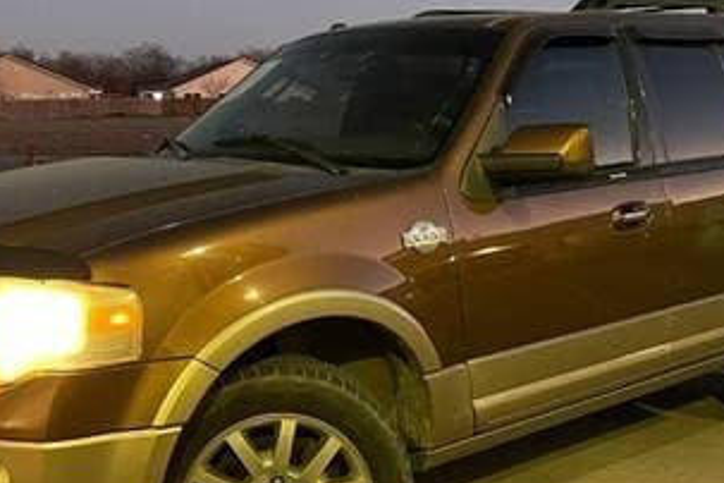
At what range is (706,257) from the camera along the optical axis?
5.27 meters

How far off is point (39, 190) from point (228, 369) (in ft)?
3.10

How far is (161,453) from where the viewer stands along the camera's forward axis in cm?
357

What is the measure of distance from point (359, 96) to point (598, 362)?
1358 mm

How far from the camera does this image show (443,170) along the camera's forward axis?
4305mm

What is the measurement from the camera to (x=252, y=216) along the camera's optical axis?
381 cm

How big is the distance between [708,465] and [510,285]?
1.63 meters

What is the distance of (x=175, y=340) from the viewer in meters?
3.57

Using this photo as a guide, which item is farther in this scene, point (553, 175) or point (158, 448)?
point (553, 175)

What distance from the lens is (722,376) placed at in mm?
6651

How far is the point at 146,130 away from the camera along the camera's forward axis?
63.3 metres

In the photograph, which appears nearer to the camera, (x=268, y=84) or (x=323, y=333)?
(x=323, y=333)

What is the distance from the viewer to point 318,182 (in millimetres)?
4129

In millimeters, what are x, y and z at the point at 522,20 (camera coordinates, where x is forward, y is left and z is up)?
(4869, -609, 840)

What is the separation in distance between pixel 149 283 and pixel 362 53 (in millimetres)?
1909

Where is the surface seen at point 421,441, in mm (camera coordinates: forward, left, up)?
(4309, -202, -675)

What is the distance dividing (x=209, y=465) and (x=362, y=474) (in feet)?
1.59

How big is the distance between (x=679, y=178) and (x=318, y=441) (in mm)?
2077

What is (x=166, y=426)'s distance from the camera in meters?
3.57

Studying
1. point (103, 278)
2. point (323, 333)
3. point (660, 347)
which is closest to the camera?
point (103, 278)

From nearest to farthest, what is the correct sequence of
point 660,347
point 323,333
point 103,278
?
point 103,278 < point 323,333 < point 660,347

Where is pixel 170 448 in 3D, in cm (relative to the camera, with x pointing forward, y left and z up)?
(359, 54, -58)

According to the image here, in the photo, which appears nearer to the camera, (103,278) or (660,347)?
(103,278)
